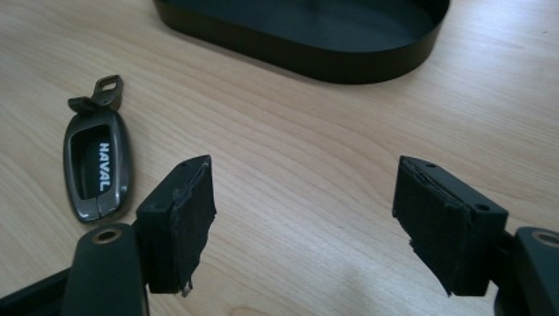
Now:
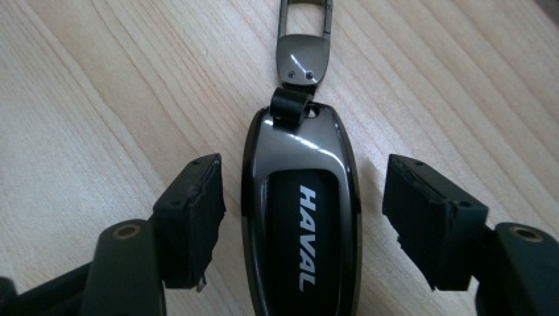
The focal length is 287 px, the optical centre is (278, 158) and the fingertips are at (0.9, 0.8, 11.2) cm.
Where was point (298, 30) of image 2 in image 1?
[107, 88]
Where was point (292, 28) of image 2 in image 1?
[105, 88]
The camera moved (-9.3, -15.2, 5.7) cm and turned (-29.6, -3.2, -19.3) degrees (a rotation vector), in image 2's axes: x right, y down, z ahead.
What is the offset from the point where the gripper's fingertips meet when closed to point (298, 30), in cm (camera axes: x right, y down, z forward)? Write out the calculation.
Same point in image 1: (107, 88)
Lens distortion: small
Corrected for the turn = (107, 88) rotated by (29.6, 3.2, 19.3) degrees = (140, -184)
Parallax in y = -184 − 30 = -214 px
Pixels from centre = -184 − 158 = -342 px
Depth = (focal length × move down − pixels from centre × move ahead) / parallax = (287 × (-15.2) − (-342) × 5.7) / (-214) = (-4362.4 − (-1949.4)) / (-214) = -2413 / (-214) = 11.3 cm
Right of the camera = (x − centre x) × depth / focal length = (298 − 278) × 11.3 / 287 = 0.8 cm
Down from the camera = (y − centre y) × depth / focal length = (30 − 158) × 11.3 / 287 = -5.0 cm
Offset = (right, down, depth) − fingertips = (0.8, -5.0, 11.3) − (0.9, 0.8, 11.2) = (-0.1, -5.8, 0.1) cm
If I closed now, would that point be between the fingertips? no
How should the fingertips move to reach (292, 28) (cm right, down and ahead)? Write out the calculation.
Same point in image 1: (105, 88)
Lens distortion: small
Corrected for the turn = (105, 88) rotated by (29.6, 3.2, 19.3) degrees = (137, -185)
Parallax in y = -185 − 28 = -213 px
Pixels from centre = -185 − 158 = -343 px
Depth = (focal length × move down − pixels from centre × move ahead) / parallax = (287 × (-15.2) − (-343) × 5.7) / (-213) = (-4362.4 − (-1955.1)) / (-213) = -2407.3 / (-213) = 11.3 cm
Right of the camera = (x − centre x) × depth / focal length = (292 − 278) × 11.3 / 287 = 0.6 cm
Down from the camera = (y − centre y) × depth / focal length = (28 − 158) × 11.3 / 287 = -5.1 cm
Offset = (right, down, depth) − fingertips = (0.6, -5.1, 11.3) − (0.9, 0.8, 11.2) = (-0.3, -5.9, 0.1) cm
If I closed now, would that point be between the fingertips? no
